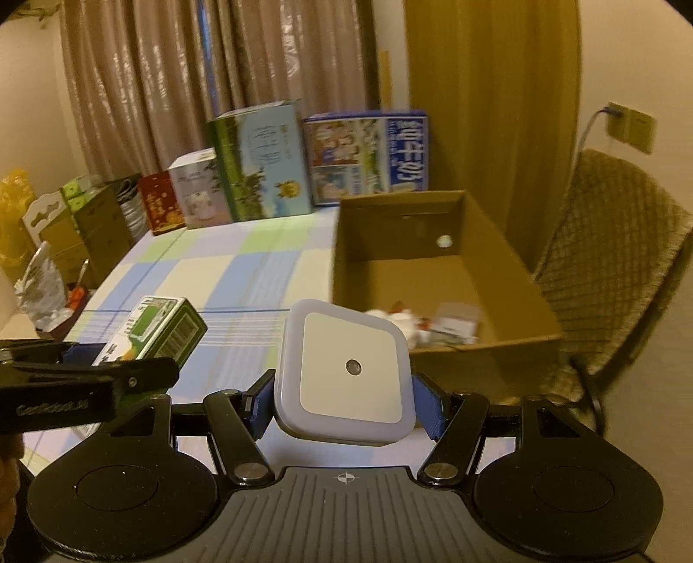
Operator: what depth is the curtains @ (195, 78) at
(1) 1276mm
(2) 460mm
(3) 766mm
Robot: (1)
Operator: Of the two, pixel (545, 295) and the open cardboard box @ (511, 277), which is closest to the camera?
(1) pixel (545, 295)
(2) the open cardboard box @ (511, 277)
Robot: (2)
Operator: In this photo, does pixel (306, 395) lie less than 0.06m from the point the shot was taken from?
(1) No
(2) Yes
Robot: (1)
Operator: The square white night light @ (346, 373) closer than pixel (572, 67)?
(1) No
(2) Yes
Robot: (2)
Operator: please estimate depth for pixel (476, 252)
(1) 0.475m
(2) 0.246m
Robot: (1)
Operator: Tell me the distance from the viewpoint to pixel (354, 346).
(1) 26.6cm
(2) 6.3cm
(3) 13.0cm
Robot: (3)
